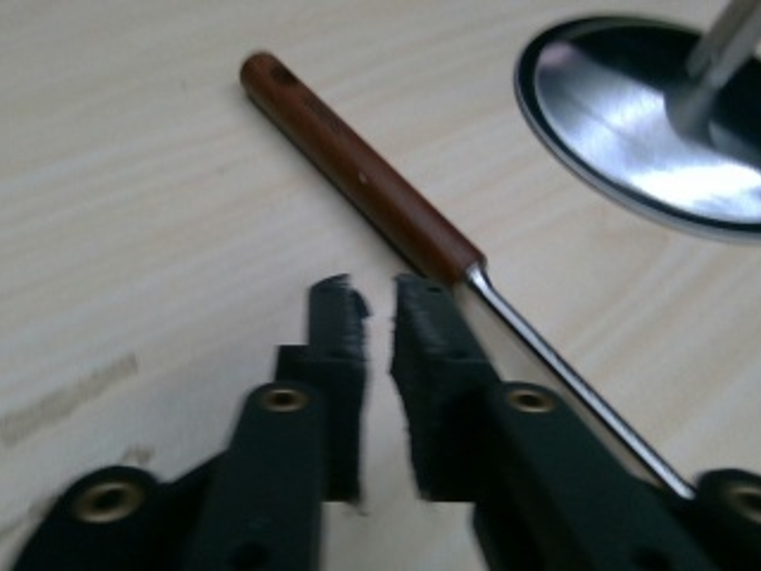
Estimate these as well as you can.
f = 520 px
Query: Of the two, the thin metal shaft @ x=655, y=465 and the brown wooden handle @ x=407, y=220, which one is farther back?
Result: the brown wooden handle
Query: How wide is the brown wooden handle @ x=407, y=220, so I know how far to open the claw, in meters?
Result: 0.018 meters
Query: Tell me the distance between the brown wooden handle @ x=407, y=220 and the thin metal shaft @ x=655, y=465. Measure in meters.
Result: 0.098 meters
